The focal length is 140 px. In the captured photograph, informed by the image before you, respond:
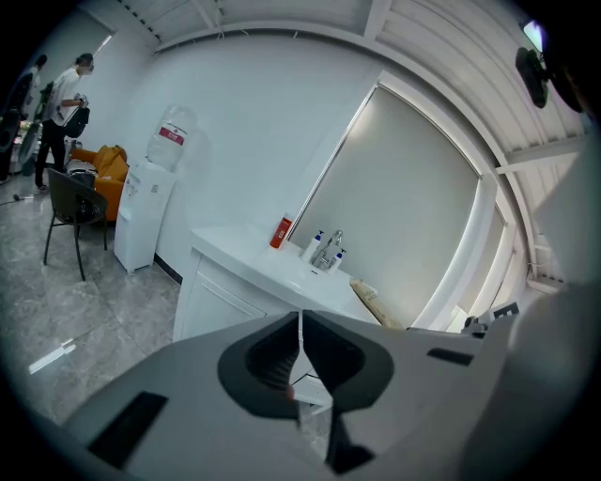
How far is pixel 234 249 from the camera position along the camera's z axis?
46.5 centimetres

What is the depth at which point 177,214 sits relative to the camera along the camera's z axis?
89.9 centimetres

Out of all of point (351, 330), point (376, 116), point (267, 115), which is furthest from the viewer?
point (376, 116)

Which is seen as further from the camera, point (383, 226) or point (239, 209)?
point (383, 226)

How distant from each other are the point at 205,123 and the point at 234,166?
51.8 centimetres

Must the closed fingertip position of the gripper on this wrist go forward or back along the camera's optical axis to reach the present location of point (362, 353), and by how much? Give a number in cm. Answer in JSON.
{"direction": "back", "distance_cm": 6.0}

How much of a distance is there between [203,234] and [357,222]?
3.241ft

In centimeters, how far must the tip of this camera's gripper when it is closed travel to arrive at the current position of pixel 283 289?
32.6

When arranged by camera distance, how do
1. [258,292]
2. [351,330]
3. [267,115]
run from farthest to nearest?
[267,115] → [258,292] → [351,330]

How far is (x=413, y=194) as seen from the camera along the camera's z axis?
3.307 ft

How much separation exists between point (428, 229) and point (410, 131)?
938 millimetres

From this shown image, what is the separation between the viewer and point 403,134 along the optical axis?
93.8 cm

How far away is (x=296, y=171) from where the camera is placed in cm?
85.1

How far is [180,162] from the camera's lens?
0.832 metres

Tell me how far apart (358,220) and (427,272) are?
925mm

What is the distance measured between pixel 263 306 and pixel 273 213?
596mm

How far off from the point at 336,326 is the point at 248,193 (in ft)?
3.105

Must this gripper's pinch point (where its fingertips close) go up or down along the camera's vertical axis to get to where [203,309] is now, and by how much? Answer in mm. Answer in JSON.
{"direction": "down", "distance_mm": 213}

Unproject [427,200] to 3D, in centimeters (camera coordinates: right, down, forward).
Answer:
(115.5, -37.0, 101.1)

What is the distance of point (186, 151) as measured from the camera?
82.1 cm

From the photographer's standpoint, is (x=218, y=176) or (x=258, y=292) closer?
(x=258, y=292)

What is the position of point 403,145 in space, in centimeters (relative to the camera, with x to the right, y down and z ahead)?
(90.9, -85.3, 95.3)

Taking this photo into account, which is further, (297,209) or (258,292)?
(297,209)

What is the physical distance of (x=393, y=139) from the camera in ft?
3.112

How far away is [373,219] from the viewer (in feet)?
3.401

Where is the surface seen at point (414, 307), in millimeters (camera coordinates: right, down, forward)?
(1162, 681, 1141)

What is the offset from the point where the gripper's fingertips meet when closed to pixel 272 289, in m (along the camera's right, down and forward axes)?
(-0.093, 0.095, 0.305)
